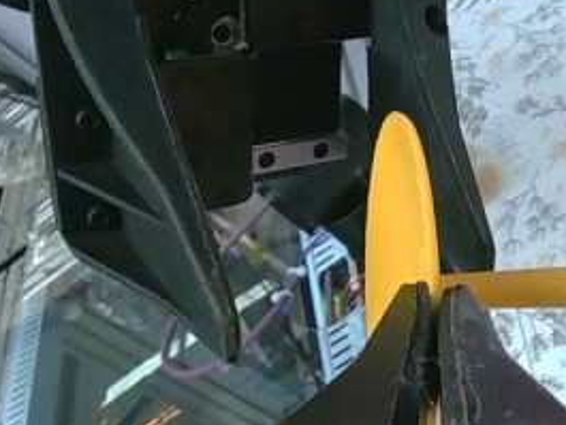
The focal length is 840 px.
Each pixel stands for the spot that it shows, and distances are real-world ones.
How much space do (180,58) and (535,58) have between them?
471mm

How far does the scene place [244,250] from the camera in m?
0.771

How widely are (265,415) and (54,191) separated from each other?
0.426m

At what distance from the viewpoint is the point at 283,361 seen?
25.87 inches

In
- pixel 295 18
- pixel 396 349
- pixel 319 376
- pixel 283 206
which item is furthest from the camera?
pixel 319 376

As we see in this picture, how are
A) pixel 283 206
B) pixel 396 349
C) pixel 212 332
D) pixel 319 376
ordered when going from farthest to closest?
pixel 319 376 → pixel 283 206 → pixel 212 332 → pixel 396 349

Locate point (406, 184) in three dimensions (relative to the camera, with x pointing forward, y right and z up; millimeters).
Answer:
(166, 25, 6)

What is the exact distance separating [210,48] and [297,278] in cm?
45.6

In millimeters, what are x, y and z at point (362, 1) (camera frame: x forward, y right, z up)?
(266, 25, 68)

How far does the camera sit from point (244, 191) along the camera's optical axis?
0.276 meters

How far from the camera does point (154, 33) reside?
0.823 feet

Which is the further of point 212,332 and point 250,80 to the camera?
point 250,80

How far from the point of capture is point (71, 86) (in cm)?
23.3

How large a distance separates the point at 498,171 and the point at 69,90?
43.4cm

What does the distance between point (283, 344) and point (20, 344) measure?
400 millimetres

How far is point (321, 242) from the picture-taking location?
0.705 meters

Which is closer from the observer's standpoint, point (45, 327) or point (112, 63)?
point (112, 63)

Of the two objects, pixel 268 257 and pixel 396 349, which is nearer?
pixel 396 349

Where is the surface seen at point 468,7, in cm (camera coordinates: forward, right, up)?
(75.4, 17.1, 19.0)

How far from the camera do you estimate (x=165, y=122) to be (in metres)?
0.213

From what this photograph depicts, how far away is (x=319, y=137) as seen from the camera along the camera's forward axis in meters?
0.291

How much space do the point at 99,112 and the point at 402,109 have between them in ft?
0.284

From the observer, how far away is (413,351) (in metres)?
0.106
